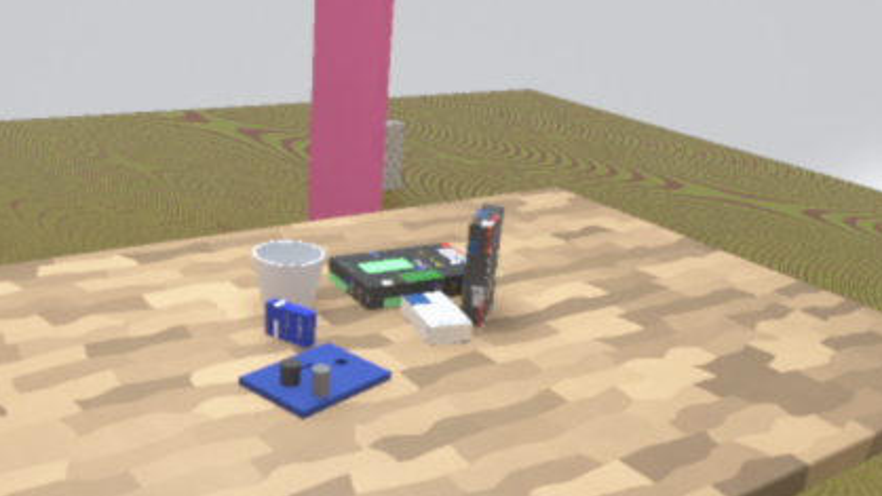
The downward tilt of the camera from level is 19°.
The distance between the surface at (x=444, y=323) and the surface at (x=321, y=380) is 18 centimeters.
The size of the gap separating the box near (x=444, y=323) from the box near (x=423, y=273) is 2 centimeters.
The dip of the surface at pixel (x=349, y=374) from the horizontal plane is 2°.
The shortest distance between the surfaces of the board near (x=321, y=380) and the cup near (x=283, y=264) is 9 centimeters.
